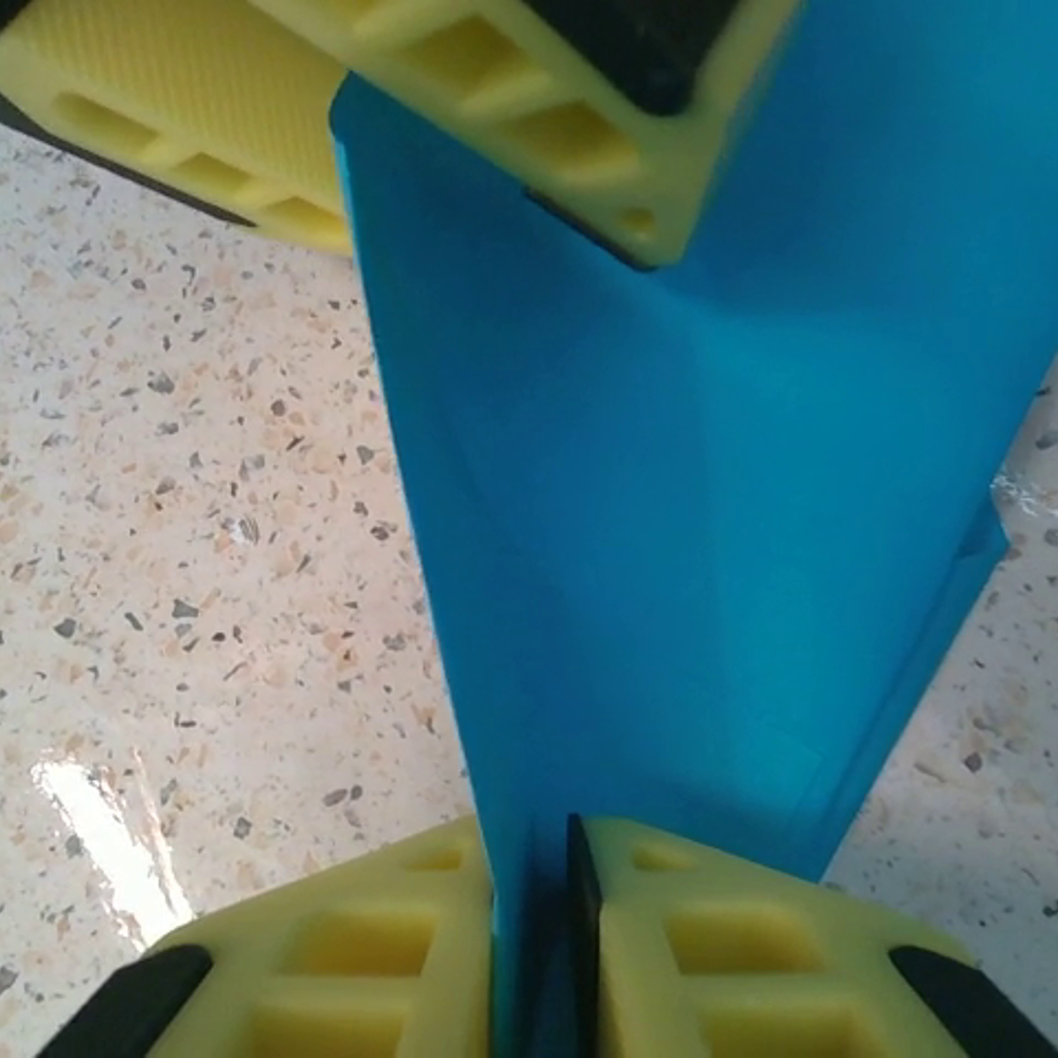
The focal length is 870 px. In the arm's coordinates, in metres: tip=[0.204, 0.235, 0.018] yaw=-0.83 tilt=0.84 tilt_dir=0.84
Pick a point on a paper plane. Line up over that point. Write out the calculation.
Paper plane: at (750, 486)
Where the gripper would land: (545, 858)
Offset right in the picture ≈ 0.027 m
Offset up in the picture ≈ 0.044 m
Picture right, in the arm's axes = (cos(yaw), sin(yaw)) = (cos(-0.83), sin(-0.83)) = (0.675, -0.738)
Picture up, in the arm's axes = (-sin(yaw), cos(yaw)) = (0.738, 0.675)
Move = offset right × picture right + offset up × picture up = 0.027 × (0.675, -0.738) + 0.044 × (0.738, 0.675) = (0.051, 0.010) m
Target = tip + move = (0.204, 0.235) + (0.051, 0.010) = (0.255, 0.245) m
Length of the move = √(0.051² + 0.010²) = 0.052 m
Already lined up (within 0.02 m)? 0.052 ≥ 0.02, so no
